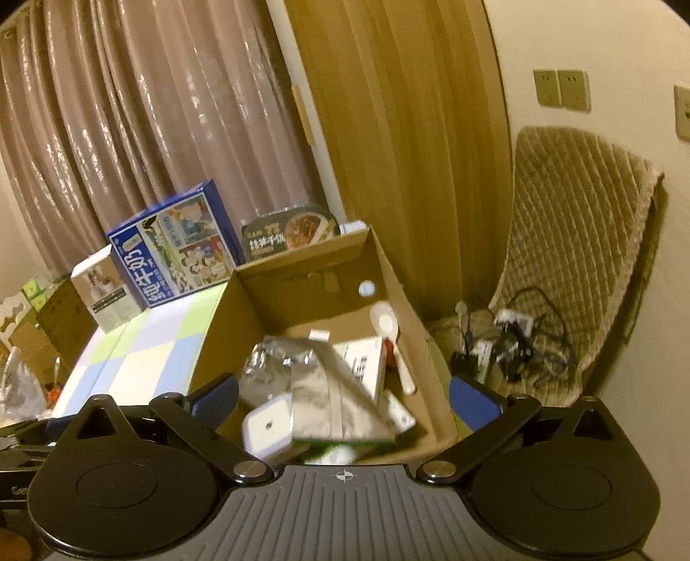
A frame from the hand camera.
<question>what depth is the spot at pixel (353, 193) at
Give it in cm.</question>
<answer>75 centimetres.</answer>
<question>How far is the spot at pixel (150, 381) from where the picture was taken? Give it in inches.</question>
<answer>19 inches.</answer>
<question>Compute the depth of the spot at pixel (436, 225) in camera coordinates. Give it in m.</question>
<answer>0.83 metres.</answer>
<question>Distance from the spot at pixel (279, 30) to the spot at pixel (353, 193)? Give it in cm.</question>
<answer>82 centimetres.</answer>
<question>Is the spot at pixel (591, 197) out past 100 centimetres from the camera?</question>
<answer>No.</answer>
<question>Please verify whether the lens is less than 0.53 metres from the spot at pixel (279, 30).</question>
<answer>No.</answer>
